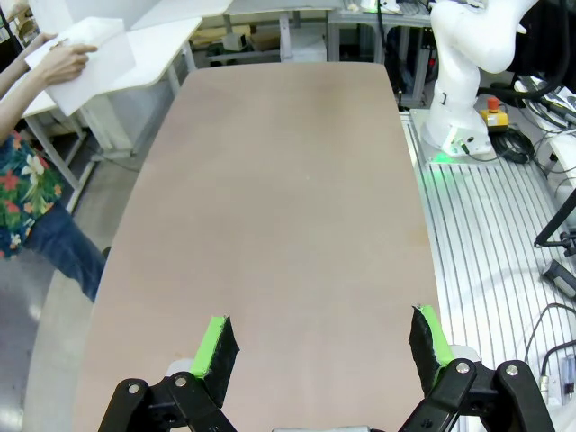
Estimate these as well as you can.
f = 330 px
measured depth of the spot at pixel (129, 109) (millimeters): 1948
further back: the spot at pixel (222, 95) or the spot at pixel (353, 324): spot at pixel (222, 95)
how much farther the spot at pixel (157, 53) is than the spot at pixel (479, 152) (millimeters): 292
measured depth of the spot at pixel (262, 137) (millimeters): 727
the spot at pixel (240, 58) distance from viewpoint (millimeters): 2003
